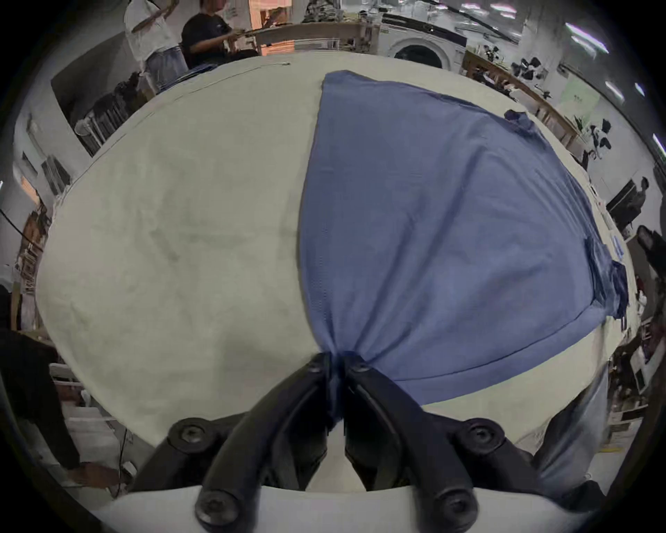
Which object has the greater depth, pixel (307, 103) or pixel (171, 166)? Pixel (307, 103) is the farther one.
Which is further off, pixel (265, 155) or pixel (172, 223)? Pixel (265, 155) is more distant.
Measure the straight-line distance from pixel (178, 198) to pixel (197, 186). My estimate is 2.2 centimeters.
